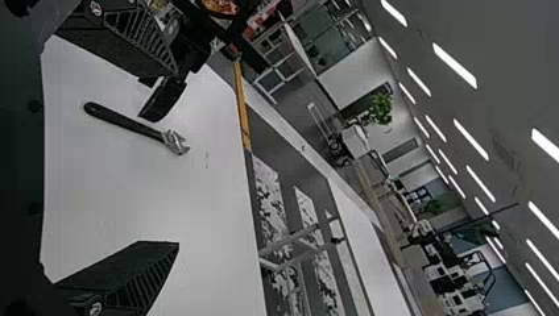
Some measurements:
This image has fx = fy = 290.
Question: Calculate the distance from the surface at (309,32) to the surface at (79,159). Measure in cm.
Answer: Approx. 749.8 cm.

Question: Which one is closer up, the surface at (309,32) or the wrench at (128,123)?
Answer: The wrench at (128,123).

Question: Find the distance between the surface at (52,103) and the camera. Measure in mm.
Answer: Approx. 380 mm.

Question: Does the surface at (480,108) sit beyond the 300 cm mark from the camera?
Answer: Yes.

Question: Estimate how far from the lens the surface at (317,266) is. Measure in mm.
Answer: Approx. 2576 mm.

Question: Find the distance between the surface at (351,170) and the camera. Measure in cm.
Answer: Approx. 681.3 cm.

